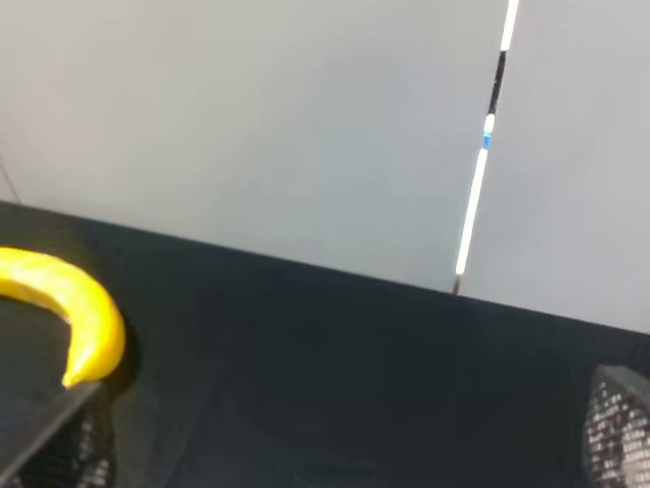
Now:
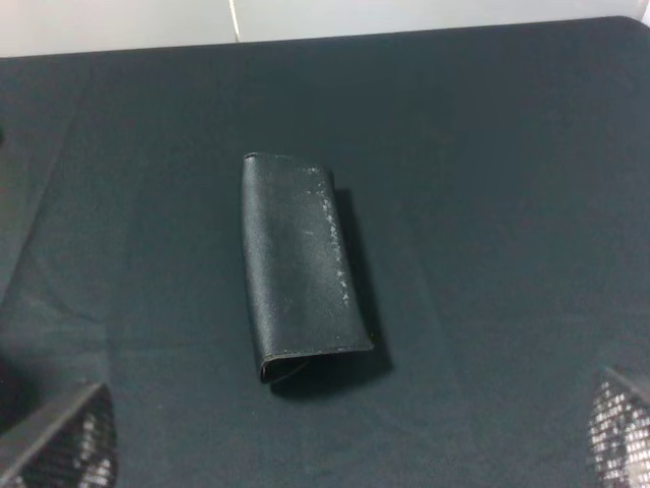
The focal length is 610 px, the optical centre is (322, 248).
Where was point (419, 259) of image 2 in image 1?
out of view
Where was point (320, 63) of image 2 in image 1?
[502, 315]
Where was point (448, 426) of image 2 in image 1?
out of view
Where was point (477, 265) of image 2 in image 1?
out of view
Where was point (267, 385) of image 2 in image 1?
out of view
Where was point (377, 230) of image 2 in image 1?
out of view
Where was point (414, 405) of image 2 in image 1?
out of view
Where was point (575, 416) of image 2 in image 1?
out of view
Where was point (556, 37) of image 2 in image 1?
out of view
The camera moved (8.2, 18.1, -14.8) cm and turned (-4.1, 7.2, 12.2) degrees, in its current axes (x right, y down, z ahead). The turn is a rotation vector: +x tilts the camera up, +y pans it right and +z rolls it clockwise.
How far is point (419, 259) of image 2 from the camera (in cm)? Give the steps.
In image 1: out of view, so can't triangulate
Depth ≈ 45.0 cm
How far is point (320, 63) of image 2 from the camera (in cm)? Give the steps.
In image 1: (502, 315)
Lens distortion: small
Corrected for the turn = (502, 315) rotated by (4.1, -7.2, -12.2) degrees = (426, 240)
Disparity in y = 240 − 63 = 177 px
Pixels from centre = 240 − 248 = -8 px
Depth = (focal length × move down − pixels from centre × move ahead) ÷ disparity = (610 × 18.1 − (-8) × (-14.8)) ÷ 177 = (11041 − 118.4) ÷ 177 = 10922.6 ÷ 177 = 61.7 cm
